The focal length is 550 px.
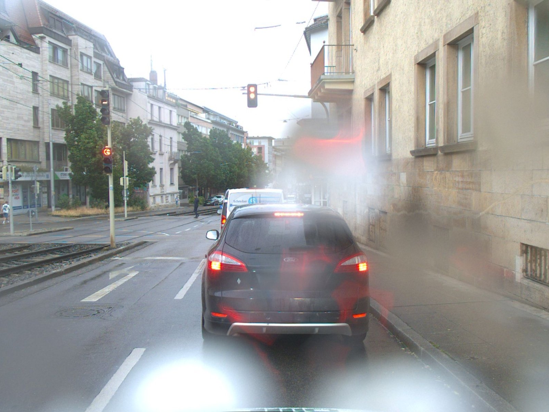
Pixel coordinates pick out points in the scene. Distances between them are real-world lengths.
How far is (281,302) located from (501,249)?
437 cm

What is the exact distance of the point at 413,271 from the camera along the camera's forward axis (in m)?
10.8

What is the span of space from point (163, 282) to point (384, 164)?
709 centimetres

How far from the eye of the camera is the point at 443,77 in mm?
10396

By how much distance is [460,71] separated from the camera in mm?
10030

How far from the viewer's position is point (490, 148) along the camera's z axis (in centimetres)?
840

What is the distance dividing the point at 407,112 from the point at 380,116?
8.77 feet

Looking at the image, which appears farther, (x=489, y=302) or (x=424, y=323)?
(x=489, y=302)

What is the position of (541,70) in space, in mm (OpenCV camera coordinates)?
(3585, -1729, 7480)

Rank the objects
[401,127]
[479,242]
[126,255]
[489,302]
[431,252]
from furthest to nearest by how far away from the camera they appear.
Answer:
[126,255] → [401,127] → [431,252] → [479,242] → [489,302]

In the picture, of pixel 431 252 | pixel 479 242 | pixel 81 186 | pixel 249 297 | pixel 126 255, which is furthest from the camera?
pixel 81 186

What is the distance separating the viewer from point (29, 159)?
52316 mm

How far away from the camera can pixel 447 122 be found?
1020 cm

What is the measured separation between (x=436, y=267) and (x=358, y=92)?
28.6 ft

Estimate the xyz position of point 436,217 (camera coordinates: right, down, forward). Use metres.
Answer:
(3.17, 0.22, 10.91)

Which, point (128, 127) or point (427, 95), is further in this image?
point (128, 127)

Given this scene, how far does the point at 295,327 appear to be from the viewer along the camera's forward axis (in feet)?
16.9

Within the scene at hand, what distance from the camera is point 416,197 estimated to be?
12.2 metres

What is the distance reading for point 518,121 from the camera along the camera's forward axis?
7.56 metres

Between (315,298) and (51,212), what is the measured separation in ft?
162

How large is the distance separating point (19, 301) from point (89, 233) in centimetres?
2005

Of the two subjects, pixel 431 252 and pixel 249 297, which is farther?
pixel 431 252

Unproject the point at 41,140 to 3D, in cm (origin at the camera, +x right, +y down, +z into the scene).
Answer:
(-2272, -604, 5355)
